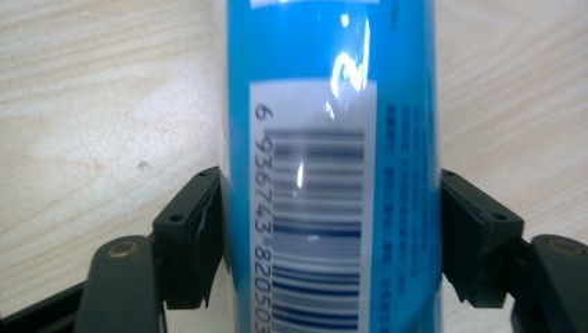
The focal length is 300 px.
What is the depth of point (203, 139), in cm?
11.0
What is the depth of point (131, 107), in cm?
10.4
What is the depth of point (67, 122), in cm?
10.1
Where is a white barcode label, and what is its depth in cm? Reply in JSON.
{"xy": [311, 128], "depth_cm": 5.9}
